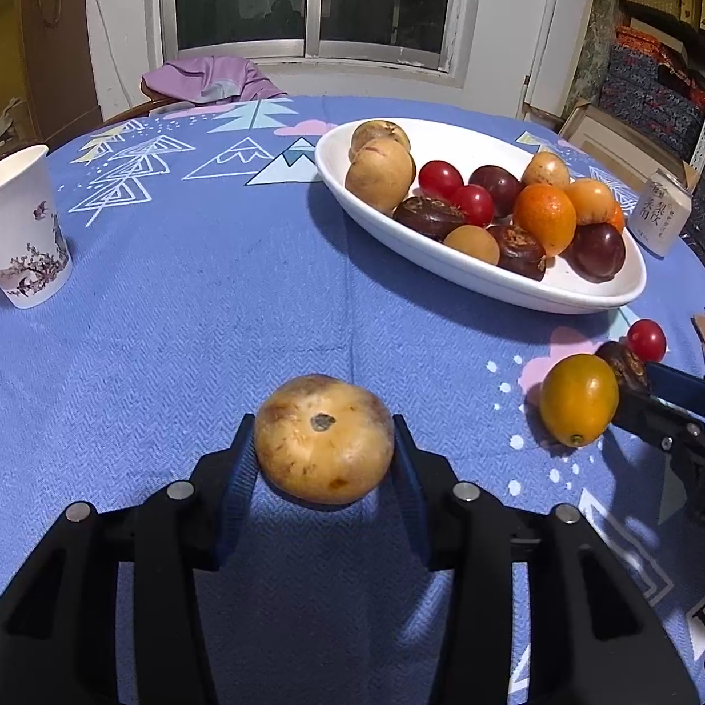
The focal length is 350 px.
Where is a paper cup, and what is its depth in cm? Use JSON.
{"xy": [30, 267], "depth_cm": 14.6}
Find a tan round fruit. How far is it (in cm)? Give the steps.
Location: (322, 432)
Opposite edges: (256, 418), (390, 462)
Apparent span = √((390 − 256)² + (462 − 418)²) = 141 px
Real span ≈ 4.3 cm
Depth = focal length × real span / apparent span = 350 × 4.3 / 141 = 10.7 cm
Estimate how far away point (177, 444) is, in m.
0.121
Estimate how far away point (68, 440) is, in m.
0.115
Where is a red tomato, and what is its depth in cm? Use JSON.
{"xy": [440, 177], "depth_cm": 20.8}
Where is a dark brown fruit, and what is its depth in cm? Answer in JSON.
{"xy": [522, 255], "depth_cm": 15.9}
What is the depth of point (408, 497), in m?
0.087
